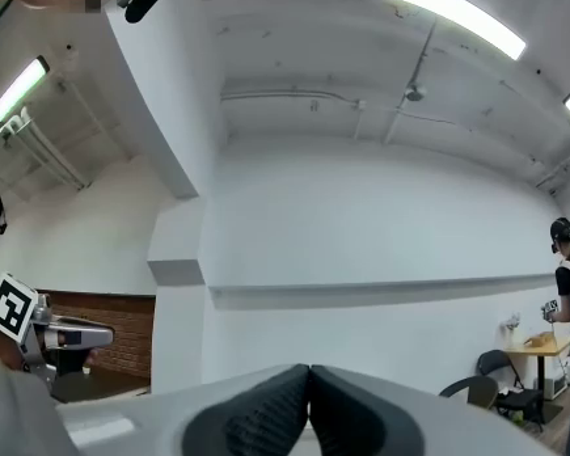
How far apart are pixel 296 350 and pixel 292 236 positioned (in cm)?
86.3

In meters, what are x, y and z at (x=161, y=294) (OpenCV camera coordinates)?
(-0.939, 0.458, 1.331)

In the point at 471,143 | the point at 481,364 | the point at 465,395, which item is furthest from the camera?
the point at 471,143

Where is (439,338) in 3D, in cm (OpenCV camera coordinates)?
(129.1, 88.8, 117.9)

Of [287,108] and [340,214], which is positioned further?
[287,108]

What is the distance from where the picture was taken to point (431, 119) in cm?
167.8

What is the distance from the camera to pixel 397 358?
1.150m

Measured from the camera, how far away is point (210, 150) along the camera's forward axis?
1.767m

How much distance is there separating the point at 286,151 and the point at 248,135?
1.704ft

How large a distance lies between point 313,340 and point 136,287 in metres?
1.512

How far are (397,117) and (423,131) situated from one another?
476 millimetres

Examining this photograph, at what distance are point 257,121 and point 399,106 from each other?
4.730ft

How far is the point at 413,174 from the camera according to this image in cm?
185.7

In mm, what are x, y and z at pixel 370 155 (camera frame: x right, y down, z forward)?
(883, -806, 1989)

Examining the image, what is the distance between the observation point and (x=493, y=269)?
50.49 inches

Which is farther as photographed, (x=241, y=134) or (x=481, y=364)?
(x=241, y=134)

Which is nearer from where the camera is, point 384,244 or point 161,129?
point 161,129

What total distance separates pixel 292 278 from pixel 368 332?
2.382ft

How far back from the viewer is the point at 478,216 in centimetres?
159.1

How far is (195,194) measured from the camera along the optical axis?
5.052 feet

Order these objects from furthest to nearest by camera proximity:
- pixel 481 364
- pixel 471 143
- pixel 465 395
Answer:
pixel 471 143
pixel 481 364
pixel 465 395

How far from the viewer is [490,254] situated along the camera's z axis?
1.361 meters

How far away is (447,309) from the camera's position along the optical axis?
1.290m
